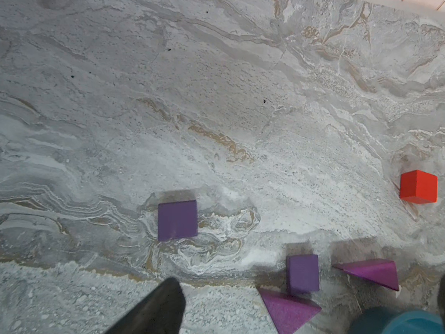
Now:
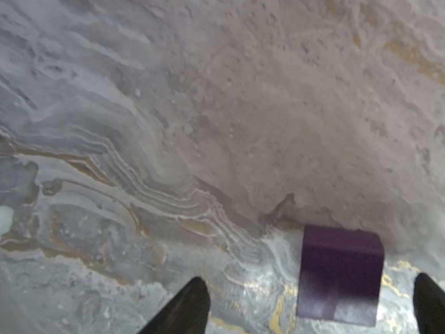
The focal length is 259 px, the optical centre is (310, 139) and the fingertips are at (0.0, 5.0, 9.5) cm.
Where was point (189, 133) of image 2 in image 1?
[96, 175]
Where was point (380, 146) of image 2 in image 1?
[192, 164]
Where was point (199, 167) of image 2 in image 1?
[102, 189]
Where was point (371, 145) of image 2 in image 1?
[189, 165]
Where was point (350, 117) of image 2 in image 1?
[178, 155]
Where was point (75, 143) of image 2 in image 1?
[22, 191]
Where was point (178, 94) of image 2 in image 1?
[91, 158]
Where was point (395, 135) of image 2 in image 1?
[198, 159]
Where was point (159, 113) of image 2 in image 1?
[79, 168]
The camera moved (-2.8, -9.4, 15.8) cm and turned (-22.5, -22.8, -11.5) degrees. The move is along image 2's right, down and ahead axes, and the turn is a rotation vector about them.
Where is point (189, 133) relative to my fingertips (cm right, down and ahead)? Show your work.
Same point in image 1: (96, 175)
Lens distortion: small
With the camera's turn undone = (96, 175) rotated by (22.5, 22.8, 11.5) degrees = (234, 46)
Disparity in y = 46 - 133 = -87 px
Pixels from centre = 46 - 139 = -93 px
Depth = (focal length · move down - pixels from centre · move ahead) / disparity = (259 · (-9.4) - (-93) · 15.8) / (-87) = (-2434.6 - (-1469.4)) / (-87) = -965.2 / (-87) = 11.1 cm
Right of the camera = (x - centre x) · depth / focal length = (189 - 310) · 11.1 / 259 = -5.2 cm
Down from the camera = (y - centre y) · depth / focal length = (133 - 139) · 11.1 / 259 = -0.3 cm
From the fingertips = (right, down, depth) - fingertips = (-5.2, -0.3, 11.1) - (0.0, 5.0, 9.5) = (-5.2, -5.3, 1.6) cm
Between the fingers? no
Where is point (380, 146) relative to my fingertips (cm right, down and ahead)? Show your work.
Same point in image 1: (192, 164)
Lens distortion: small
With the camera's turn undone = (192, 164) rotated by (22.5, 22.8, 11.5) degrees = (308, 48)
Disparity in y = 48 - 146 = -98 px
Pixels from centre = 48 - 139 = -91 px
Depth = (focal length · move down - pixels from centre · move ahead) / disparity = (259 · (-9.4) - (-91) · 15.8) / (-98) = (-2434.6 - (-1437.8)) / (-98) = -996.8 / (-98) = 10.2 cm
Right of the camera = (x - centre x) · depth / focal length = (380 - 310) · 10.2 / 259 = 2.8 cm
Down from the camera = (y - centre y) · depth / focal length = (146 - 139) · 10.2 / 259 = 0.3 cm
From the fingertips = (right, down, depth) - fingertips = (2.8, 0.3, 10.2) - (0.0, 5.0, 9.5) = (2.8, -4.7, 0.7) cm
Between the fingers? no
